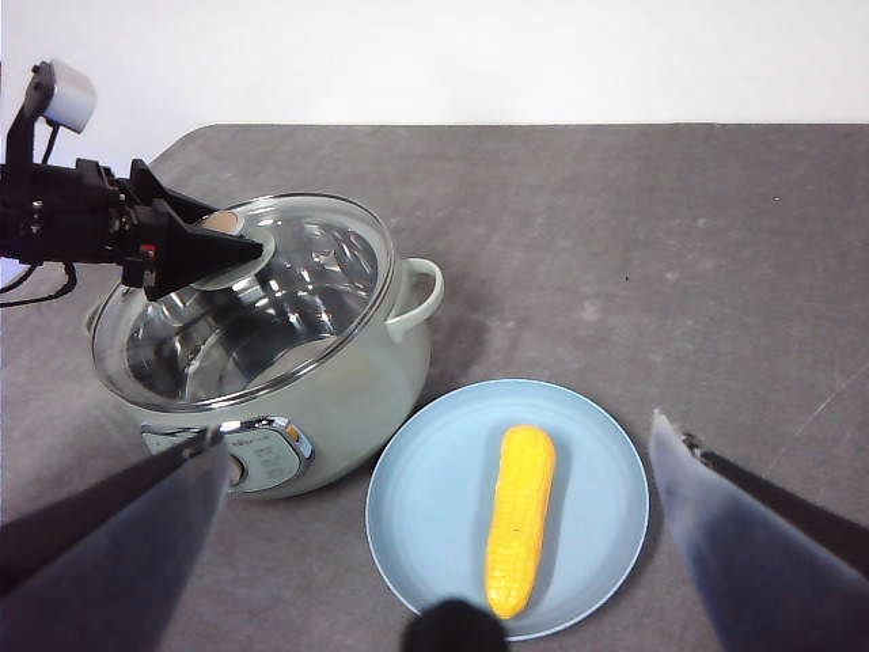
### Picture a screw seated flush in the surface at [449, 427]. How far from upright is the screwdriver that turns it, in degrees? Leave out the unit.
29

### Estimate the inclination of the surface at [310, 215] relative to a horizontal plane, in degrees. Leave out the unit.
72

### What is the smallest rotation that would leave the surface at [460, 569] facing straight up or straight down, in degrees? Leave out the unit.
2

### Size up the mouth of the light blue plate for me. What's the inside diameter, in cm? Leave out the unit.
18.4

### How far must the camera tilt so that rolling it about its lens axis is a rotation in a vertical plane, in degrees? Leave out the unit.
44

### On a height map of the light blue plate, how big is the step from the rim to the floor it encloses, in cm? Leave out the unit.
1.8

